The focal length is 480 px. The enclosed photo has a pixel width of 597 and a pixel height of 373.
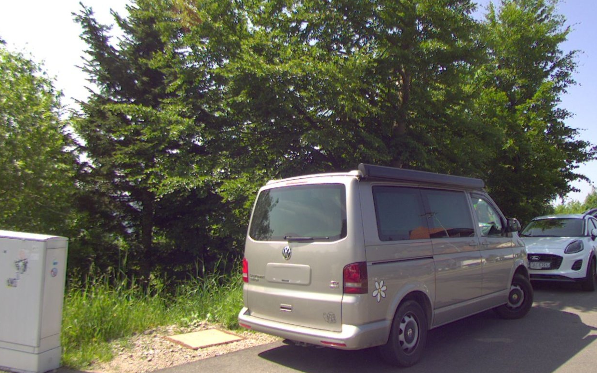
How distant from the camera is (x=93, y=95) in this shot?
485 inches

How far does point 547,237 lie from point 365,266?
705 centimetres

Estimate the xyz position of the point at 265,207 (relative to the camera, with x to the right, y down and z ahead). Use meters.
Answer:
(-0.37, 0.24, 5.38)

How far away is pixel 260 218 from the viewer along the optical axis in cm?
532

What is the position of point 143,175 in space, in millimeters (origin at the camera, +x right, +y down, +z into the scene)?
(-3180, -211, 10043)

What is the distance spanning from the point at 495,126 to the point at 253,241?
1195 centimetres

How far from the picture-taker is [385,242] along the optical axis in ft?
15.0

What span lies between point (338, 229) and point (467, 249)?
213cm

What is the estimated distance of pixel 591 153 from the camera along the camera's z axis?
17891 millimetres

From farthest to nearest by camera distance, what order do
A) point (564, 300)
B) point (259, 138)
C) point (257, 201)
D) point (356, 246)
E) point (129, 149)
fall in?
point (259, 138)
point (129, 149)
point (564, 300)
point (257, 201)
point (356, 246)

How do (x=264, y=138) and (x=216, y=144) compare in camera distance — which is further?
(x=264, y=138)

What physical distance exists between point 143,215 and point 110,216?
89 cm

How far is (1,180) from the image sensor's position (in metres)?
9.86

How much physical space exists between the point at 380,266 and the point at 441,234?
3.80 feet

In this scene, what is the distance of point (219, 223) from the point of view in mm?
9528

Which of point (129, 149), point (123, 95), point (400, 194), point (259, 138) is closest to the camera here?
point (400, 194)

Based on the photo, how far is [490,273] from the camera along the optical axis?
608 centimetres

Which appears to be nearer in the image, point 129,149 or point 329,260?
point 329,260

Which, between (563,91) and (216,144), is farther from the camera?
(563,91)

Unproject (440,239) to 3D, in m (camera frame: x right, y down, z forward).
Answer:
(1.58, 0.57, 5.27)

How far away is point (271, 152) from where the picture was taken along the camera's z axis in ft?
39.0

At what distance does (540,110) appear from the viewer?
15.1 m

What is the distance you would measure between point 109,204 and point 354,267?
8.61m
